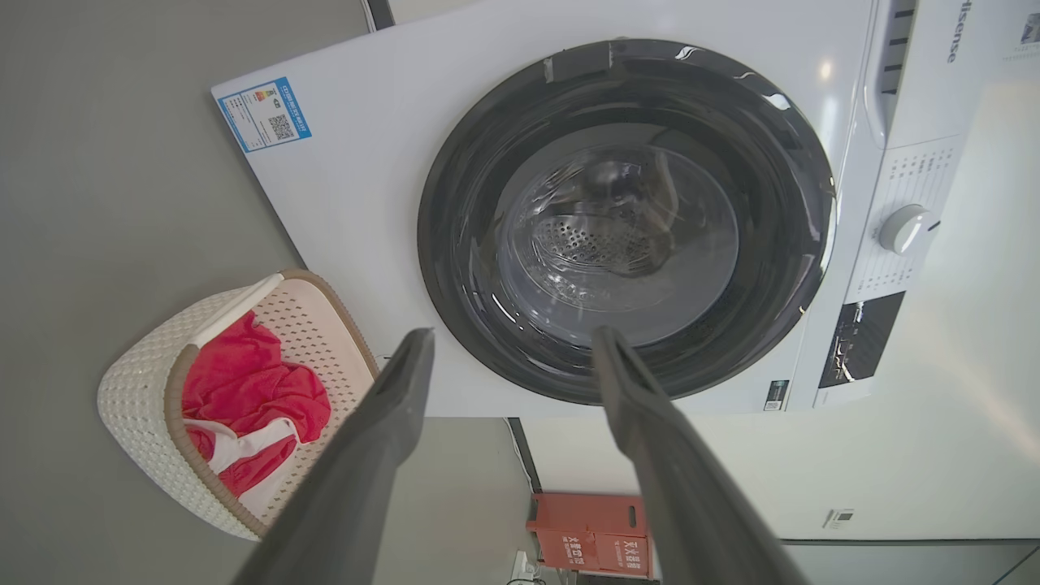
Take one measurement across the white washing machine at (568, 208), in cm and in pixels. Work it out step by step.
Physical span ~ 84.6 cm
Opposite edges: (275, 208), (941, 208)
Apparent span = 941 - 275 = 666 px
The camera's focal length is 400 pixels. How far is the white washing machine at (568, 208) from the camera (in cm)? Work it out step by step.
Distance from the camera = focal length * physical span / apparent span = 400 * 84.6 / 666 = 50.8 cm
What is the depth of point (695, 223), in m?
0.507
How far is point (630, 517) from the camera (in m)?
1.641
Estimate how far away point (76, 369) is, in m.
0.356
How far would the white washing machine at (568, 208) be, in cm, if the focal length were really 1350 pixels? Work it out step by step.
Distance from the camera = focal length * physical span / apparent span = 1350 * 84.6 / 666 = 171.5 cm
